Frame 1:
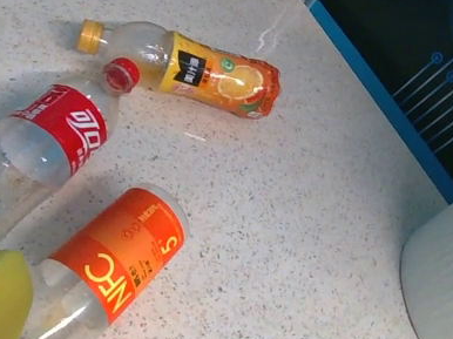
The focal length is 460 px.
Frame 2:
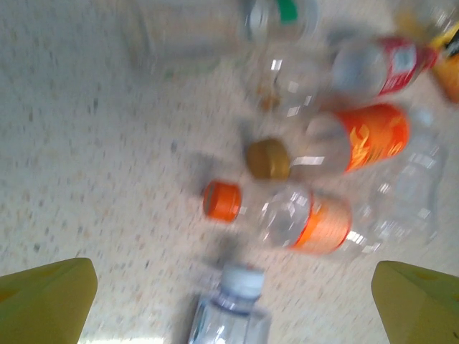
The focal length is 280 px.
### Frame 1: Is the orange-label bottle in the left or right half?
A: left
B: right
A

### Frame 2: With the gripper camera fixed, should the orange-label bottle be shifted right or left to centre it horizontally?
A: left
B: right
A

